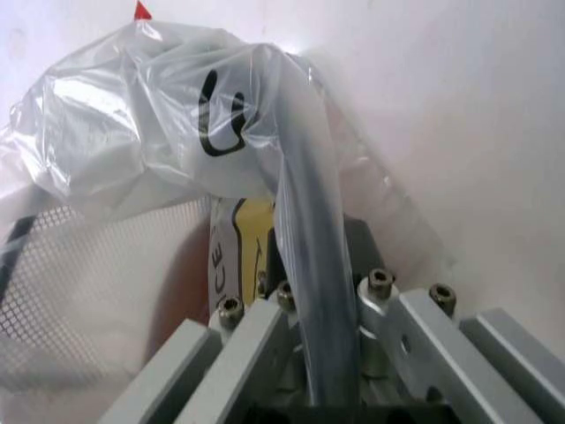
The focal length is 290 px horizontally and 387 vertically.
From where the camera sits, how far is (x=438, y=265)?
36.1cm

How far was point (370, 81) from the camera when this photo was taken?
322 mm

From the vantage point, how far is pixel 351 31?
31.2 cm

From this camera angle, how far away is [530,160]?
30.0cm

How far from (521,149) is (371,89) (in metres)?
0.163

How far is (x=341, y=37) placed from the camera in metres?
0.318

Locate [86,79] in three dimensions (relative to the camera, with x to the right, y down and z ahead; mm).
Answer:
(-93, -48, 136)

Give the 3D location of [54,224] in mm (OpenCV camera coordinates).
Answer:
(-136, 5, 170)

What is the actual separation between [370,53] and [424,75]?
60mm

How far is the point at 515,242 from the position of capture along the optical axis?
330 millimetres

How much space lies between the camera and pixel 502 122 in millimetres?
296

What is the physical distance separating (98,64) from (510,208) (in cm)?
39.6

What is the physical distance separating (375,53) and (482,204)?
7.06 inches

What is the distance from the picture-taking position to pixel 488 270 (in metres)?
0.350

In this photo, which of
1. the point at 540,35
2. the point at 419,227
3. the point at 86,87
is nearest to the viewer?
the point at 86,87

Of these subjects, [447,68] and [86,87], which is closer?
[86,87]

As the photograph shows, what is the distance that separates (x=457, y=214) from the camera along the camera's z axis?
33.9cm

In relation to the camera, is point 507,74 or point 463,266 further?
point 463,266

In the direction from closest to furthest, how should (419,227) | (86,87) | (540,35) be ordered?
(86,87) → (540,35) → (419,227)

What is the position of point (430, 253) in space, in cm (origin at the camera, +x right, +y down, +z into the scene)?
(18.9, 3.7, 35.9)

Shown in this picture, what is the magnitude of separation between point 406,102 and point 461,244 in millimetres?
150

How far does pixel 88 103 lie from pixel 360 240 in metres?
0.136
